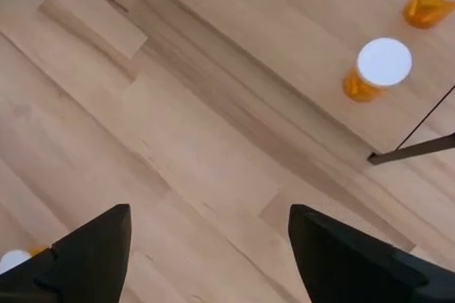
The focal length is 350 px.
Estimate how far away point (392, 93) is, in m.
0.37
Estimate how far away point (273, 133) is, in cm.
43.0
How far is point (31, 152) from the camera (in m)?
0.50
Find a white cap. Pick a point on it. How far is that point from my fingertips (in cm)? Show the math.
Where the fingertips would meet: at (214, 217), depth ≈ 10.9 cm
White cap: at (385, 56), depth ≈ 30.6 cm
Ahead = object depth - fingertip depth = 30.6 - 10.9 = 19.7 cm
Right of the fingertips ≈ 17.3 cm
Down from the fingertips ≈ -11.0 cm
Total distance = sqrt(ahead^2 + right^2 + down^2) = sqrt(19.7^2 + 17.3^2 + (-11.0)^2) = 28.4 cm
